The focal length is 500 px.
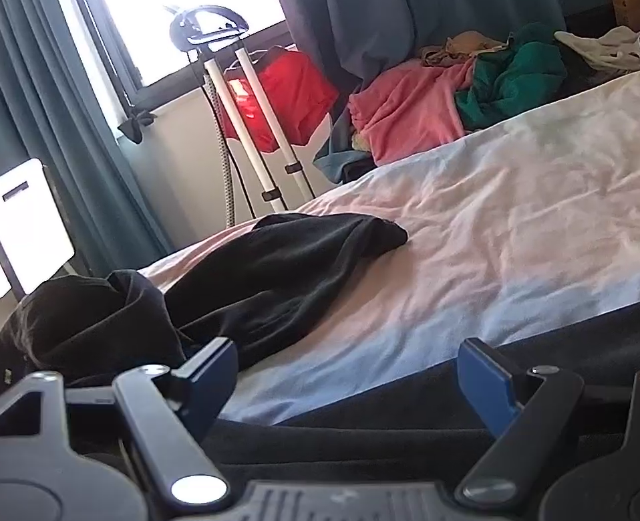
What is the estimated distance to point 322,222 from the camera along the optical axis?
1.997 feet

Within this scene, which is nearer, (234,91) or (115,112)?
(234,91)

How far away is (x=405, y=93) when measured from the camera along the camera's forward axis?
142.8 cm

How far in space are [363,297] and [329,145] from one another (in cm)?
115.8

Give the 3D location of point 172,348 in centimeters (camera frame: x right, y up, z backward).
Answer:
(-13.8, -8.3, -44.7)

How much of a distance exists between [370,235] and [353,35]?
48.71 inches

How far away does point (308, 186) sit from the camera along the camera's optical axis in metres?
1.538

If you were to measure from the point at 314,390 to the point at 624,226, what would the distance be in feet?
1.077

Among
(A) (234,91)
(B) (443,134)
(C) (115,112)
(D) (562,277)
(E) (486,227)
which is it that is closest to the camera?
(D) (562,277)

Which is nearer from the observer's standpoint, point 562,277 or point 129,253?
point 562,277

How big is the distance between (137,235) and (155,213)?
122 mm

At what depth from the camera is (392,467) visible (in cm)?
28.8

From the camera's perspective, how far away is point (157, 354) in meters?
0.441

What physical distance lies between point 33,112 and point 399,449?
2.034m

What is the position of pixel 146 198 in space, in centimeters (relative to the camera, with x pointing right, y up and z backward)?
(-70.6, 24.5, -193.3)

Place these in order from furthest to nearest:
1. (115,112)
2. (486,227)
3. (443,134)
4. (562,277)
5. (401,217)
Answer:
1. (115,112)
2. (443,134)
3. (401,217)
4. (486,227)
5. (562,277)

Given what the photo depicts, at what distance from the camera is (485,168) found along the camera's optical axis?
62.4 centimetres

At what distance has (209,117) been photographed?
1.813 metres

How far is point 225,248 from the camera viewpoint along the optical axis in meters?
0.620

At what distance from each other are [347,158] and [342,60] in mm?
364

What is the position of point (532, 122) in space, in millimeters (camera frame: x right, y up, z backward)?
(323, 209, -692)

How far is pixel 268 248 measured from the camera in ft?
2.011

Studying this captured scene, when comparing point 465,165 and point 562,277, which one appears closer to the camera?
point 562,277
